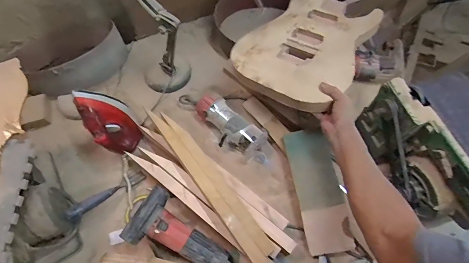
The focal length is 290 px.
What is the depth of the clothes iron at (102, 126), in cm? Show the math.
Opposite edges: (88, 91), (130, 152)
Physical size parallel to the image plane ≈ 18.8 cm
Size in pixels = √((130 − 88)² + (152 − 91)²) = 74 px
Depth = focal length × physical size ÷ size in pixels = 290 × 18.8 ÷ 74 = 73.7 cm
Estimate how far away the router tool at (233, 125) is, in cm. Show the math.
Opposite edges: (196, 102), (267, 159)
Physical size parallel to the image plane ≈ 24.9 cm
Size in pixels = √((267 − 196)² + (159 − 102)²) = 91 px
Depth = focal length × physical size ÷ size in pixels = 290 × 24.9 ÷ 91 = 79.4 cm
